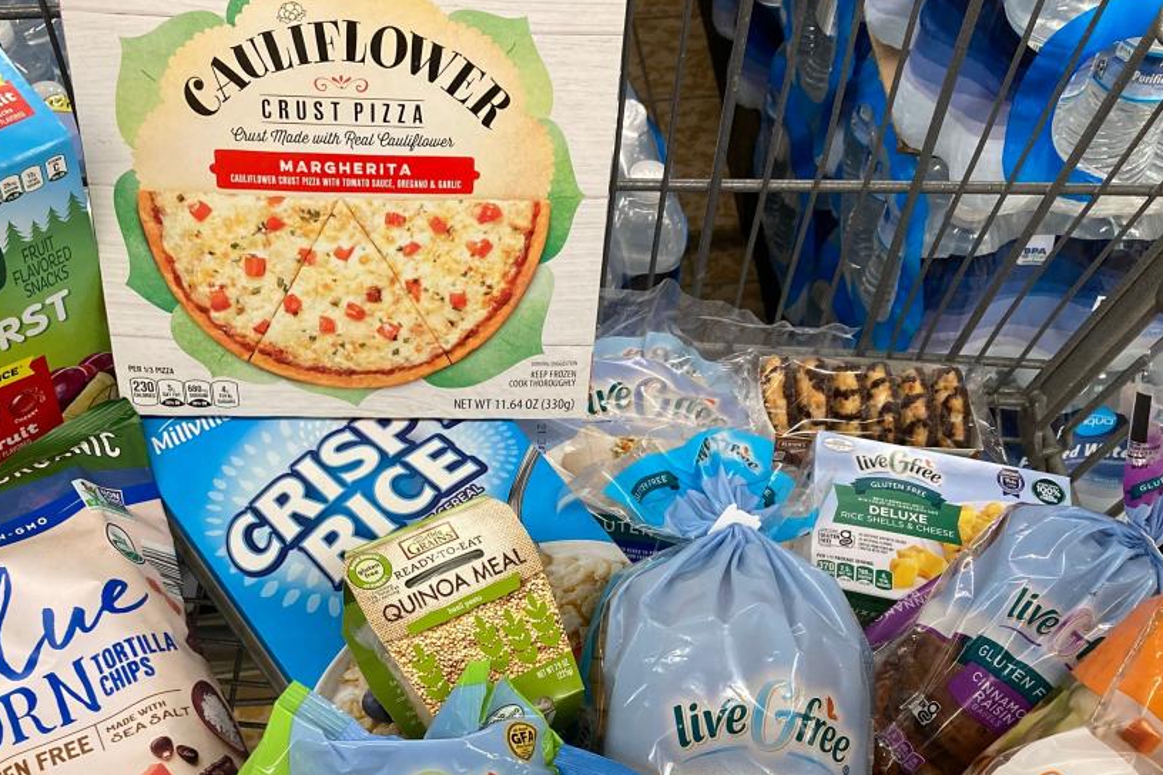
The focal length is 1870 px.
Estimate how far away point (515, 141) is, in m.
0.764
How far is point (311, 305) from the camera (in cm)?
80.5
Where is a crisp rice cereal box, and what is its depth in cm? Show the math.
Pixel: (344, 506)
Endpoints: (174, 520), (606, 534)
Size in the image = sqrt((606 - 174)^2 + (534 - 520)^2) = 432 px
Actual size: about 19.5 cm
Depth = focal length * actual size / size in the image = 1870 * 19.5 / 432 = 84.4 cm
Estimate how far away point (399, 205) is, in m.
0.780
